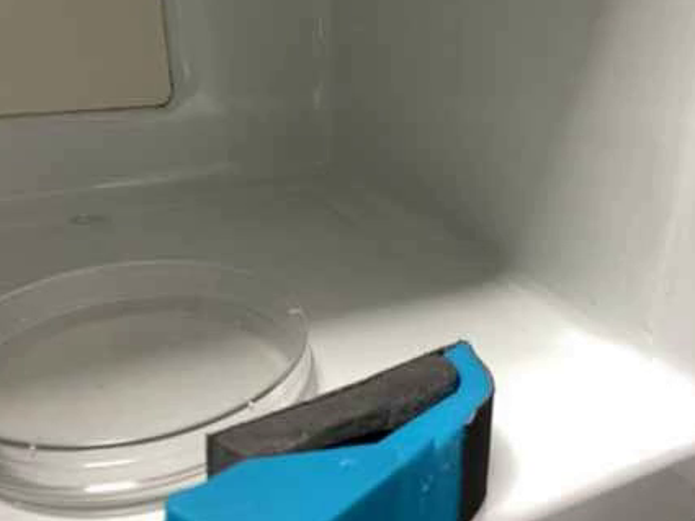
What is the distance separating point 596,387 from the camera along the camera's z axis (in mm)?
216

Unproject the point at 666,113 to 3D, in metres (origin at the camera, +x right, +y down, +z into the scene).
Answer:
(0.086, -0.040, 0.199)

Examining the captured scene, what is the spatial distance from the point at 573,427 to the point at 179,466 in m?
0.105

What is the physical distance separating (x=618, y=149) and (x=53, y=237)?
0.237 metres

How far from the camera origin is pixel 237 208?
36.0 centimetres

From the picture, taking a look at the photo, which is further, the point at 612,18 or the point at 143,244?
the point at 143,244

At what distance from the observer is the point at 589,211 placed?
236mm

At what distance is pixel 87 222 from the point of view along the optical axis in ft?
1.128

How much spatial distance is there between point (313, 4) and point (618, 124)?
0.727ft

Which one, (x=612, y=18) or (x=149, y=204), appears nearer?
(x=612, y=18)

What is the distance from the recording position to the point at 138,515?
16.9cm

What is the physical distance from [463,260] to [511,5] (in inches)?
3.92

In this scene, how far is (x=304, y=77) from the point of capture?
0.405m

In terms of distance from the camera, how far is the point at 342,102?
393mm

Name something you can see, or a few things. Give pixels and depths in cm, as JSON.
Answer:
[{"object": "petri dish", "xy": [118, 374], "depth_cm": 22.2}, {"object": "incubator", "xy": [542, 146], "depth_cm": 25.2}]

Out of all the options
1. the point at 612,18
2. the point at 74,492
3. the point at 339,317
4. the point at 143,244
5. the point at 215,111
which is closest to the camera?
the point at 74,492

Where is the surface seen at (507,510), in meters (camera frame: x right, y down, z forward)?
(0.038, 0.059, 0.171)

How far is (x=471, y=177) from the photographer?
296 mm
